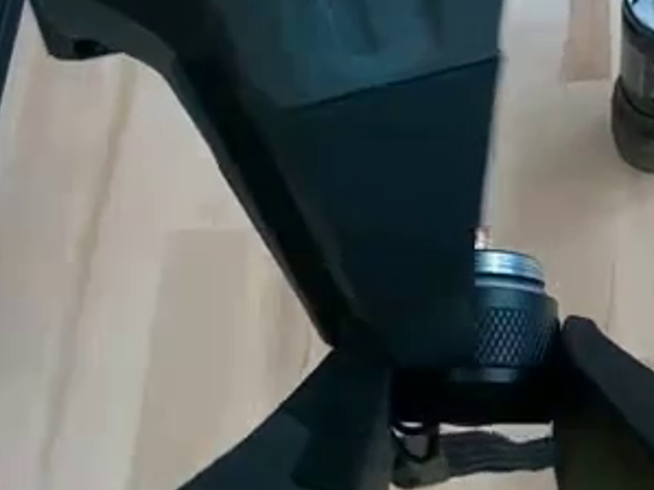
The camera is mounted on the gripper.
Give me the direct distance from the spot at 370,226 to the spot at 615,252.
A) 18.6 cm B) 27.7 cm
A)

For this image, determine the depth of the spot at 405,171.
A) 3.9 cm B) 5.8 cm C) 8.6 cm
C)

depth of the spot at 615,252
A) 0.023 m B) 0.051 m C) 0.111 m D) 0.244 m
D)

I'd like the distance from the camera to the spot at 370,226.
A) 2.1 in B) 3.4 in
B)

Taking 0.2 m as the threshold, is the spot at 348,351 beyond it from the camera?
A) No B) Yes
A)

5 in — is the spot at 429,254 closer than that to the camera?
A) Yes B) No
A)

